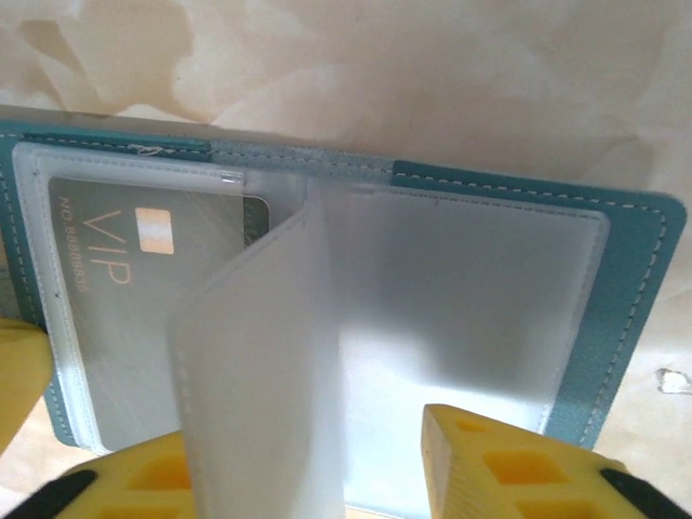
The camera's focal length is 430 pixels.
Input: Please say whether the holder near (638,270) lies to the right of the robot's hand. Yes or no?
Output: yes
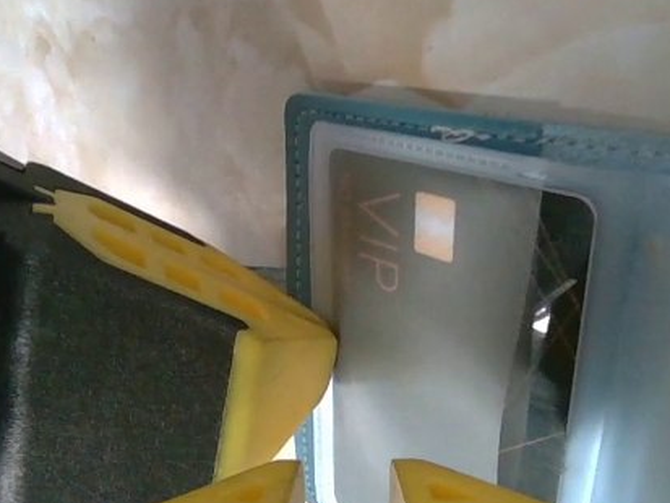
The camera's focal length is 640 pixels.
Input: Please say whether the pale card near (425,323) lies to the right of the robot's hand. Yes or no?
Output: yes
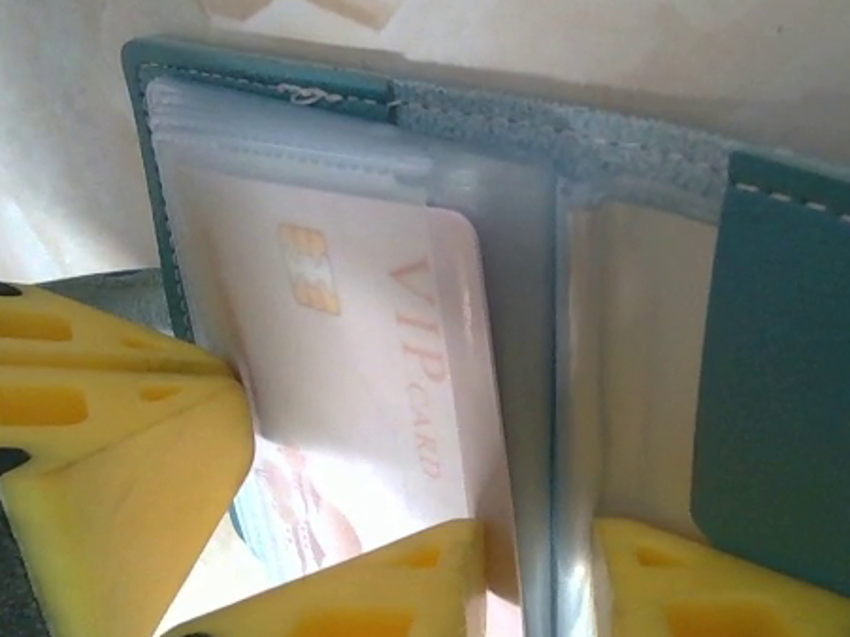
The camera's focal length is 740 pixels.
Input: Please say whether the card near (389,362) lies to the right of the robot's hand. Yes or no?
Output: no
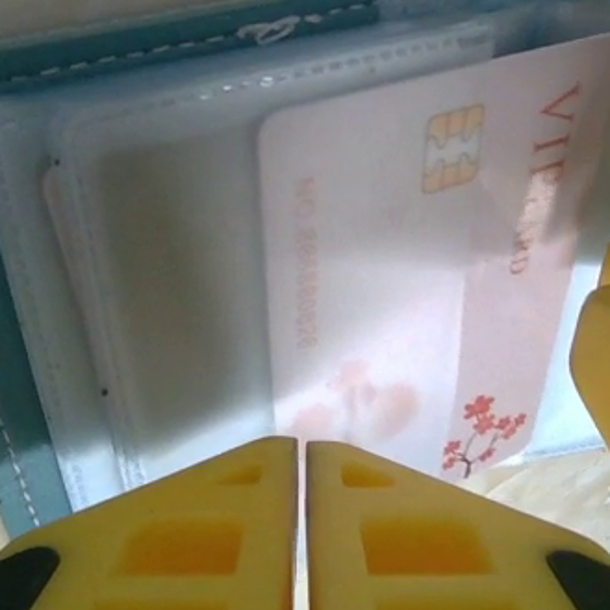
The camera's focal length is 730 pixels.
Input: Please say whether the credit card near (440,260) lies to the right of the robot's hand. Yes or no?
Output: yes
